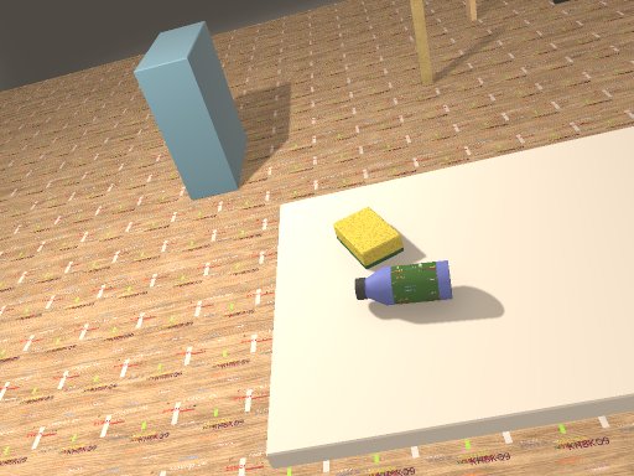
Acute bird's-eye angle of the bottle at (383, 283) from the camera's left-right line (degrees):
7 deg
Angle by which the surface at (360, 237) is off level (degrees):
0 deg
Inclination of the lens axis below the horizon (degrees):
35 deg
